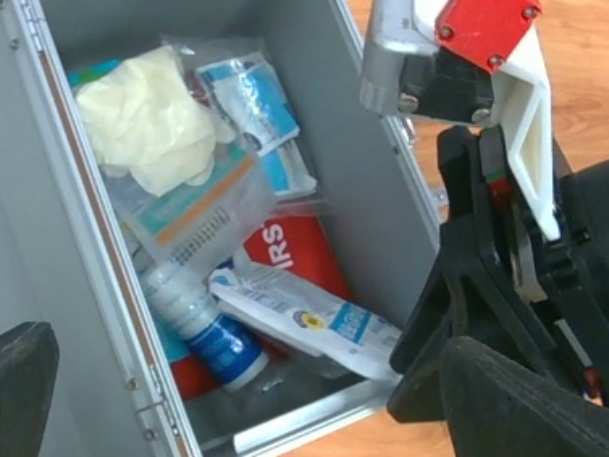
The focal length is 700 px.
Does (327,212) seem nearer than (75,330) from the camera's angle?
No

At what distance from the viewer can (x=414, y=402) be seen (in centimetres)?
29.2

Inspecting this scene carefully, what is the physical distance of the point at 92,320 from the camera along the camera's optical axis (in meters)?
0.283

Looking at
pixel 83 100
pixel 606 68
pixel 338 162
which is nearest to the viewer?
pixel 83 100

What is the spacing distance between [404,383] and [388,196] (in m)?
0.123

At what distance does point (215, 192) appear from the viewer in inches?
15.15

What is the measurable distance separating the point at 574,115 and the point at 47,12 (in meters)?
0.411

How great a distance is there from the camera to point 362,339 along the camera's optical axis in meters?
0.349

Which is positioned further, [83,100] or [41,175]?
[83,100]

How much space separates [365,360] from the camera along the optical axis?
0.322 metres

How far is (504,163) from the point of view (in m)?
0.213

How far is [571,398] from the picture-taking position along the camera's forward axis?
108mm

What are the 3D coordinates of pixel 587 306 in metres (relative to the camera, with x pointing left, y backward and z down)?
(-0.084, -0.214, 0.023)

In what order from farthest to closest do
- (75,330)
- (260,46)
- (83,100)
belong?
1. (260,46)
2. (83,100)
3. (75,330)

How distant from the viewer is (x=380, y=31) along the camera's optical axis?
0.186 metres

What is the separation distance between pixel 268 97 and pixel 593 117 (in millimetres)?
292

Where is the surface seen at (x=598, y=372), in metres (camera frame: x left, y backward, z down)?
(-0.093, -0.228, 0.046)

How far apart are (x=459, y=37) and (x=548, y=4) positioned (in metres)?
0.473

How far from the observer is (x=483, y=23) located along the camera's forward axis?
18.2cm

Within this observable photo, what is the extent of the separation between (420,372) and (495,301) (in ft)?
0.224

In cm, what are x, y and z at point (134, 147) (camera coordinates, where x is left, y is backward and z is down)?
(9.0, -36.6, -4.3)

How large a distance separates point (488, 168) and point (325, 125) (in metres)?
0.208

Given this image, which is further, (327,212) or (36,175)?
(327,212)
